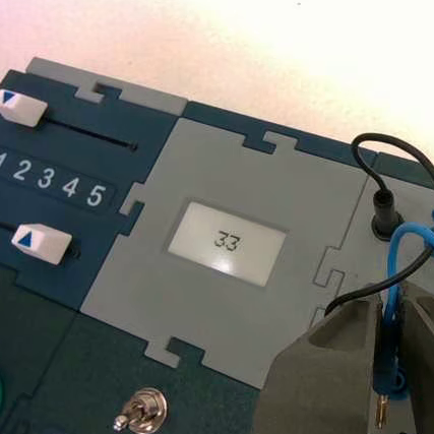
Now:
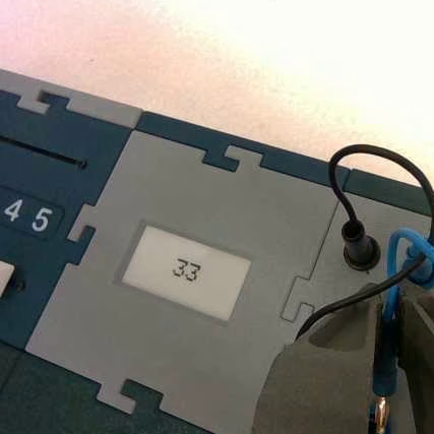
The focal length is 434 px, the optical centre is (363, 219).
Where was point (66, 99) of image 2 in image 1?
[119, 90]
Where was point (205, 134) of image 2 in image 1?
[245, 121]
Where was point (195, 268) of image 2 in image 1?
[235, 240]
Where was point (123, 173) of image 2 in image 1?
[170, 155]
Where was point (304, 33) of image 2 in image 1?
[328, 39]
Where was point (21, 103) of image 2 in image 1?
[79, 93]
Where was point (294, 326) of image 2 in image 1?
[326, 292]
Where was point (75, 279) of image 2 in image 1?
[126, 248]
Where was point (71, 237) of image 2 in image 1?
[122, 211]
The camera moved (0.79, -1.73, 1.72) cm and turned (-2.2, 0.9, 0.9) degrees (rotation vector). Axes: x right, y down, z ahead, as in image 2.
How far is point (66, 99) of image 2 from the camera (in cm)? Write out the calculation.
In image 1: (119, 90)
Lens distortion: small
Corrected for the turn = (119, 90) rotated by (2.2, -0.9, -0.9) degrees = (105, 74)
Shift in x = 105 - 66 = 39 px
Pixels from centre = 105 - 363 = -258 px
Depth = (focal length * move right - pixels from centre * move ahead) / shift = (434 * 0.79 - (-258) * 1.72) / 39 = (342.86 - (-443.76)) / 39 = 786.62 / 39 = 20.2 cm
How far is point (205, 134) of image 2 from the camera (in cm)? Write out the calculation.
In image 1: (245, 121)
Lens distortion: small
Corrected for the turn = (245, 121) rotated by (2.2, -0.9, -0.9) degrees = (235, 105)
Shift in x = 235 - 205 = 30 px
Pixels from centre = 235 - 363 = -128 px
Depth = (focal length * move right - pixels from centre * move ahead) / shift = (434 * 0.79 - (-128) * 1.72) / 30 = (342.86 - (-220.16)) / 30 = 563.02 / 30 = 18.8 cm
